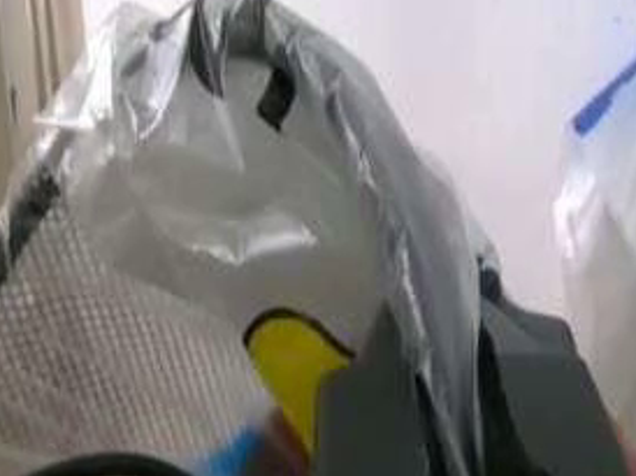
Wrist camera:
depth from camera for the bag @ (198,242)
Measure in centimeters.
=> 18.1
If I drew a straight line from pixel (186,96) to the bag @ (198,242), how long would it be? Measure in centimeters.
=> 2.6
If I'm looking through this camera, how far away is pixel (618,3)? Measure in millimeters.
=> 465
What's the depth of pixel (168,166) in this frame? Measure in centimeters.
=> 17.7
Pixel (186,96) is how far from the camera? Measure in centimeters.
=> 17.0
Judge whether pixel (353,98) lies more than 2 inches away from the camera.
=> yes
